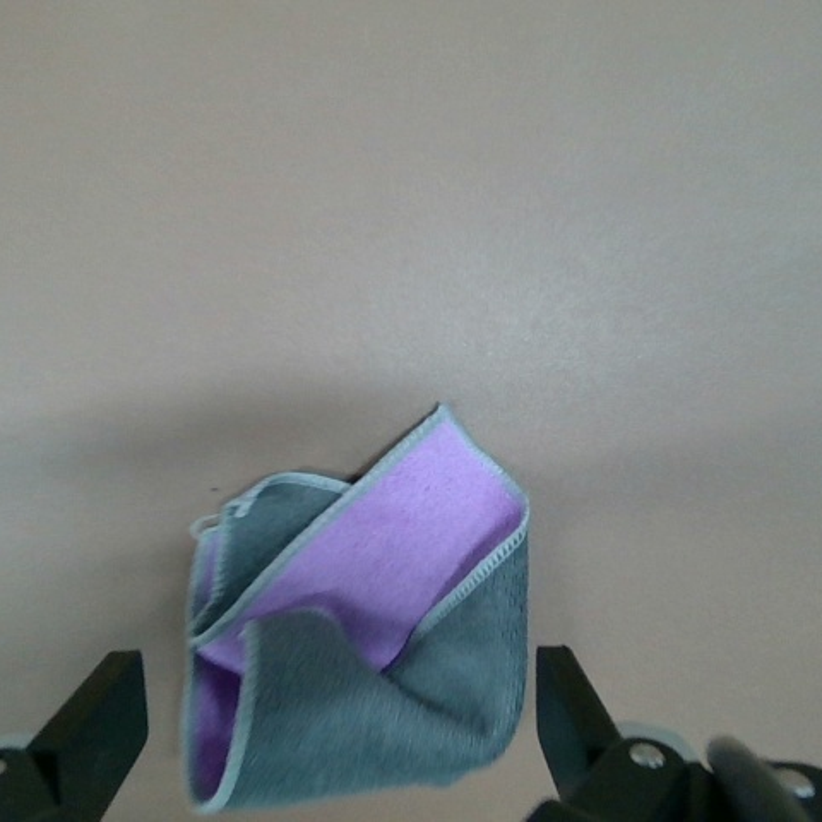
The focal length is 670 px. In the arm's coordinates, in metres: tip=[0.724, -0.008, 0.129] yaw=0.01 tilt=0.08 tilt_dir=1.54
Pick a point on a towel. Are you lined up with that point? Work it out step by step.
Towel: pixel (357, 612)
Going straight down, the gripper lands at: (357, 545)
Offset right in the picture ≈ -0.001 m
Offset up in the picture ≈ -0.029 m
Picture right, in the arm's axes = (cos(yaw), sin(yaw)) = (cos(0.01), sin(0.01)) = (1.000, 0.010)
Picture up, in the arm's axes = (-sin(yaw), cos(yaw)) = (-0.010, 1.000)
Move = offset right × picture right + offset up × picture up = -0.001 × (1.000, 0.010) + (-0.029) × (-0.010, 1.000) = (-0.001, -0.029) m
New position = tip + move = (0.724, -0.008) + (-0.001, -0.029) = (0.723, -0.037) m
Distance to move = √((-0.001)² + (-0.029)²) = 0.029 m
Lined up (within 0.02 m)? 0.029 ≥ 0.02, so no
